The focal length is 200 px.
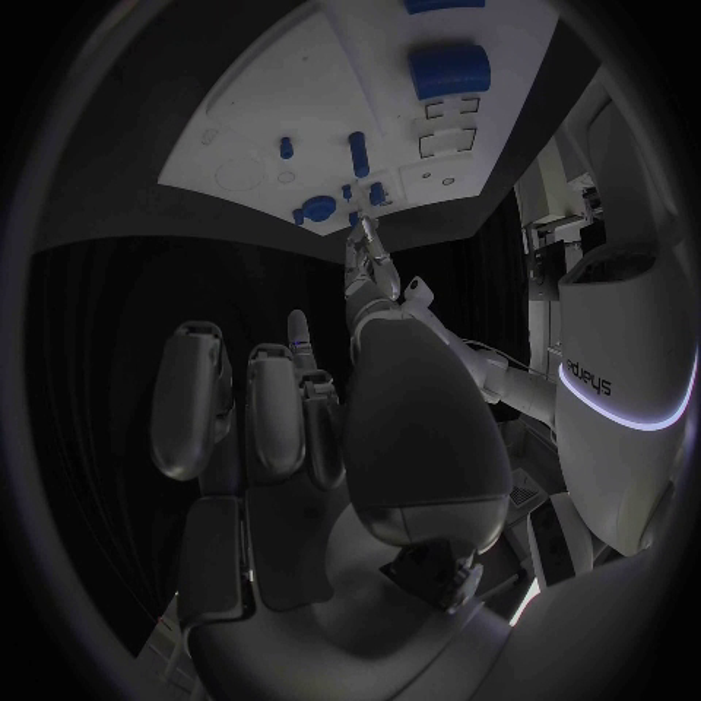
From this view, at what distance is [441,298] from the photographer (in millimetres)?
1224

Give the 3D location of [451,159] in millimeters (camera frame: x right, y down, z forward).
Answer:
(151, -216, 205)

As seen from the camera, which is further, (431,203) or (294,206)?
(431,203)

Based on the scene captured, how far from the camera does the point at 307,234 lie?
0.454 metres

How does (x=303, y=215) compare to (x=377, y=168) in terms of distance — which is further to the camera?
(x=303, y=215)

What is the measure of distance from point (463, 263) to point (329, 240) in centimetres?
113.3

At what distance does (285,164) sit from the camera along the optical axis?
195 millimetres

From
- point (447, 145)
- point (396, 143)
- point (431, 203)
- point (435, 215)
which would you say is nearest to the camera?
point (447, 145)

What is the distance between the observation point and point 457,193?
30.4cm

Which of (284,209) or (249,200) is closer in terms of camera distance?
(249,200)

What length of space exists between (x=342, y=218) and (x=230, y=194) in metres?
0.245

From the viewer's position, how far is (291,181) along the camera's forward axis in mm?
234

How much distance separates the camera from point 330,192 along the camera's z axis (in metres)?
0.284

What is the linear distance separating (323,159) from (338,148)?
0.083 ft

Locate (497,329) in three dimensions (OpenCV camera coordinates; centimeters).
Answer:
(111.0, -11.6, 118.1)

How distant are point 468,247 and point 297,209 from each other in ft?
4.420

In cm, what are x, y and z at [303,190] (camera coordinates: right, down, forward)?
(-6.7, -19.8, 26.3)

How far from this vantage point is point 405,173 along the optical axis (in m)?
0.243

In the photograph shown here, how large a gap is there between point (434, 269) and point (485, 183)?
3.365ft

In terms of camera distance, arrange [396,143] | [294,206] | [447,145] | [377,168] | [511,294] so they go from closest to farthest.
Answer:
[447,145]
[396,143]
[377,168]
[294,206]
[511,294]

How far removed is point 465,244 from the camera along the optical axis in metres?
1.174

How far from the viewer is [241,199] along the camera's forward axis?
0.237m

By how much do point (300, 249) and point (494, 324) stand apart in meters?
1.380
